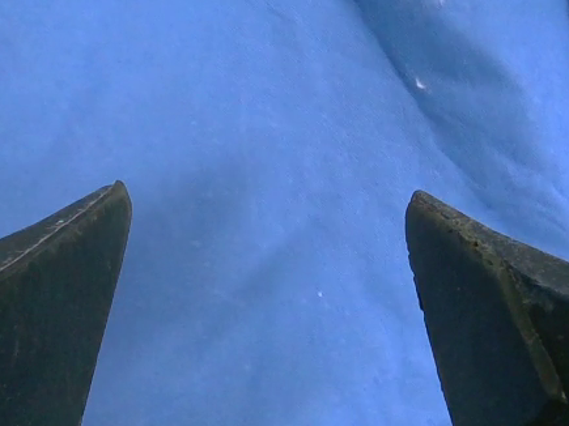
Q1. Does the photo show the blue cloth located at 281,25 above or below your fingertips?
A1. above

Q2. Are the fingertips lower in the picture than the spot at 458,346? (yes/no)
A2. no

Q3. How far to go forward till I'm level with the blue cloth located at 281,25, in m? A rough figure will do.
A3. 0.12 meters

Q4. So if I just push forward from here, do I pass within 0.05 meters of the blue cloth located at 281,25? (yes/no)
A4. yes

